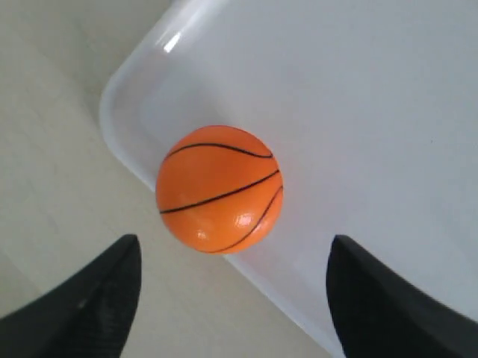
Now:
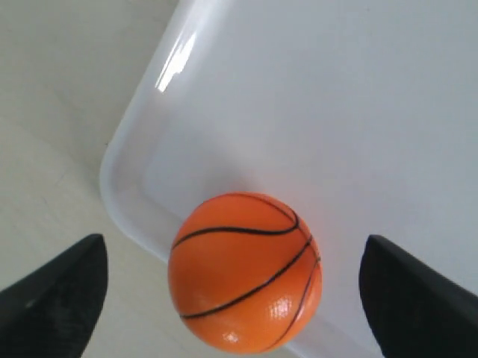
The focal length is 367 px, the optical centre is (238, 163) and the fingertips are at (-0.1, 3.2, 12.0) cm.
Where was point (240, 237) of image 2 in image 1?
[226, 152]
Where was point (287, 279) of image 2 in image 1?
[256, 191]
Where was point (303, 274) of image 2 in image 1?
[269, 192]
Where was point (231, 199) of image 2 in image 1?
[222, 128]
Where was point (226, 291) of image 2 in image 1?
[205, 192]
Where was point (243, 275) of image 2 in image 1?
[222, 180]
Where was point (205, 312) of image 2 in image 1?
[183, 206]
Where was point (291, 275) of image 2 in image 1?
[260, 190]
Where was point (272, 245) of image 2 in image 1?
[249, 163]
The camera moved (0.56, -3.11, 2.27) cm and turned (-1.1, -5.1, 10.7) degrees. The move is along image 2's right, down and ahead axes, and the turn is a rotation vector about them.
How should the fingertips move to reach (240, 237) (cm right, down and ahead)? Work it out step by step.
Same point in image 1: (226, 152)
Lens distortion: small
With the camera's turn undone = (226, 152) rotated by (1.1, 5.1, -10.7) degrees = (256, 144)
Parallax in y = 144 - 237 = -93 px
Pixels from centre = 144 - 163 = -19 px
Depth = (focal length * move down - pixels from centre * move ahead) / parallax = (367 * (-3.11) - (-19) * 2.27) / (-93) = (-1141.37 - (-43.13)) / (-93) = -1098.24 / (-93) = 11.8 cm
Right of the camera = (x - centre x) * depth / focal length = (240 - 238) * 11.8 / 367 = 0.1 cm
Down from the camera = (y - centre y) * depth / focal length = (237 - 163) * 11.8 / 367 = 2.4 cm
Offset = (right, down, depth) - fingertips = (0.1, 2.4, 11.8) - (-0.1, 3.2, 12.0) = (0.2, -0.8, -0.2) cm
Would the fingertips close on that exact spot? yes
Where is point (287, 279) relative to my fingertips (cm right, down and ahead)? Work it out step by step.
Same point in image 1: (256, 191)
Lens distortion: small
With the camera's turn undone = (256, 191) rotated by (1.1, 5.1, -10.7) degrees = (293, 177)
Parallax in y = 177 - 279 = -102 px
Pixels from centre = 177 - 163 = 14 px
Depth = (focal length * move down - pixels from centre * move ahead) / parallax = (367 * (-3.11) - 14 * 2.27) / (-102) = (-1141.37 - 31.78) / (-102) = -1173.15 / (-102) = 11.5 cm
Right of the camera = (x - centre x) * depth / focal length = (287 - 238) * 11.5 / 367 = 1.5 cm
Down from the camera = (y - centre y) * depth / focal length = (279 - 163) * 11.5 / 367 = 3.6 cm
Offset = (right, down, depth) - fingertips = (1.5, 3.6, 11.5) - (-0.1, 3.2, 12.0) = (1.6, 0.4, -0.5) cm
Would the fingertips close on that exact spot? yes
